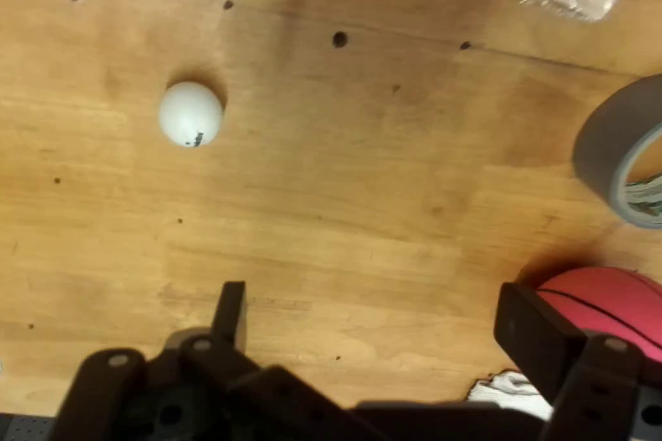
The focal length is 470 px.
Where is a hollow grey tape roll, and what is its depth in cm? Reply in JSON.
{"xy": [609, 140], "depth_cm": 30.1}
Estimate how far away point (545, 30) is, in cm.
28.8
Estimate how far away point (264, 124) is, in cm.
32.3
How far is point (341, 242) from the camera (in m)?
0.382
